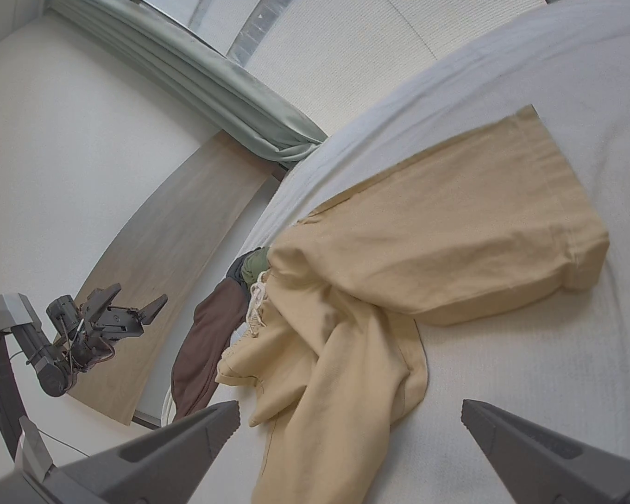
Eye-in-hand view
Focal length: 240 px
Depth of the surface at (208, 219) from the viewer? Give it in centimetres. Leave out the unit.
110.9
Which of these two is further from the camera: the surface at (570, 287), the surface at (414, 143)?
surface at (414, 143)
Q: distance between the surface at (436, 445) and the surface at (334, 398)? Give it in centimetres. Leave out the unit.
7.0
